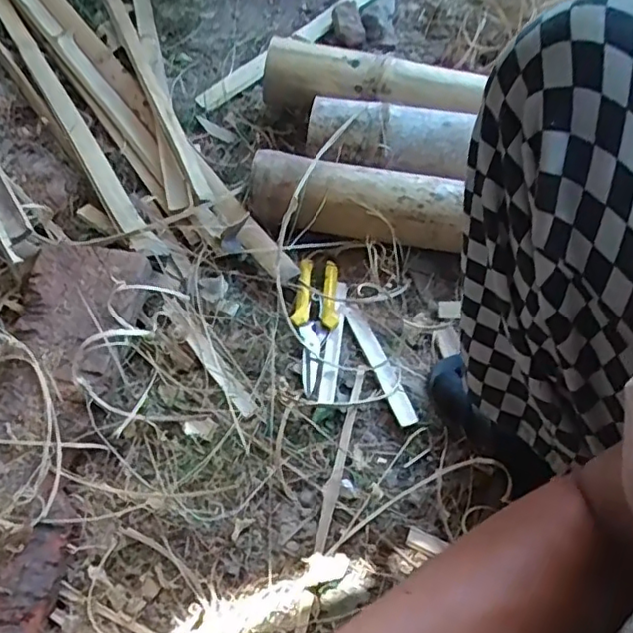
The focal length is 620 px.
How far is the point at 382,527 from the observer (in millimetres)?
611

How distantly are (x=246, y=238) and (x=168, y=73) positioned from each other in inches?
11.24

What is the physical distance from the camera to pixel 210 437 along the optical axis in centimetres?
62.2

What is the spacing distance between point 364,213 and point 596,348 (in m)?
0.370

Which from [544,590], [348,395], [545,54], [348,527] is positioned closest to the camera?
[544,590]

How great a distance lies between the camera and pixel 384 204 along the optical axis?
2.373 feet

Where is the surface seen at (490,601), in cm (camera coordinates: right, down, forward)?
(8.7, 14.2, 31.0)

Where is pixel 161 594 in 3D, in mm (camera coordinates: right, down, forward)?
(-141, 253, 565)

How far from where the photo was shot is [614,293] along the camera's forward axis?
380mm

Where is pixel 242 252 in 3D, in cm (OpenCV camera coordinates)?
(-8.7, -7.5, 72.3)

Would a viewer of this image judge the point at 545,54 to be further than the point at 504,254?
No

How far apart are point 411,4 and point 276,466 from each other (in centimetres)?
74.7

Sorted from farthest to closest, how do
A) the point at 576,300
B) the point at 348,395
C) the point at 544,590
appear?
the point at 348,395
the point at 576,300
the point at 544,590

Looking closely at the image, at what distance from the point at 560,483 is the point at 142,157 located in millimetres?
633

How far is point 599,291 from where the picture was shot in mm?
387

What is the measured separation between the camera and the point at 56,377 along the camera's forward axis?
0.602 metres

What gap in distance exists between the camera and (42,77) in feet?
2.739

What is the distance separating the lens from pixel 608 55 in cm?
33.5

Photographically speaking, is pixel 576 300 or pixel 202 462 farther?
pixel 202 462

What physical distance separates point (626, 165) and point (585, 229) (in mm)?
42

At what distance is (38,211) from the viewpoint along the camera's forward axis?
74.7cm

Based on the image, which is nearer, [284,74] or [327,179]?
[327,179]

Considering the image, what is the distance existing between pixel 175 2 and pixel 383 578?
867 mm
